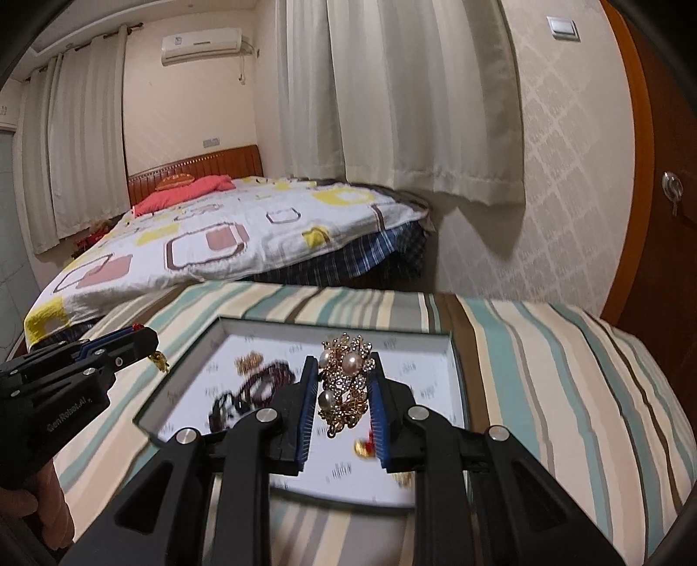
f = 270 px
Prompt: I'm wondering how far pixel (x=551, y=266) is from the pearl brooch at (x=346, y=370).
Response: 80.2 cm

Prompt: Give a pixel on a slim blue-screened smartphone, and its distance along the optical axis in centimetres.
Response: not in the image

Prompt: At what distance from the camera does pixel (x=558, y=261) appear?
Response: 58.1 cm

